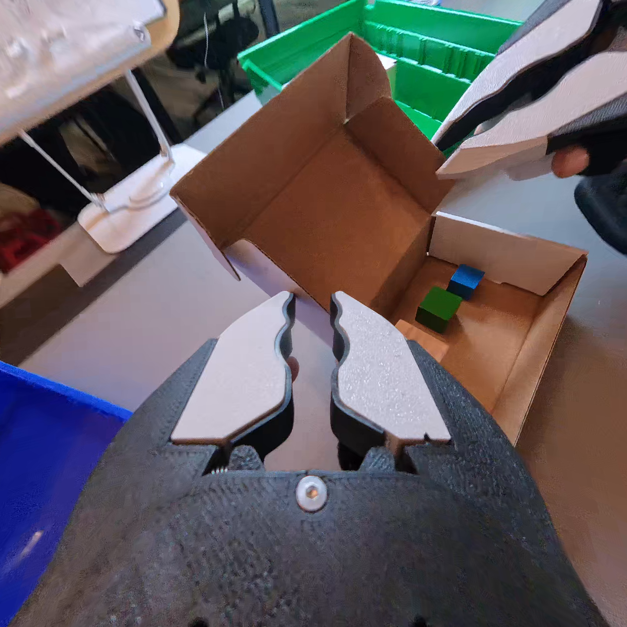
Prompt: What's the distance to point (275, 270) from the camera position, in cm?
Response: 13.4

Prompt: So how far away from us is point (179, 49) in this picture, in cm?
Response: 168.2

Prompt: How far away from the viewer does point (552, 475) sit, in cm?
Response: 16.8

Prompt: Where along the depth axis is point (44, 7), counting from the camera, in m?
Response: 0.262

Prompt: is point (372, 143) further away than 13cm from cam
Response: yes

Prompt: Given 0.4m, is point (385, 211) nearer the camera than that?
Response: yes

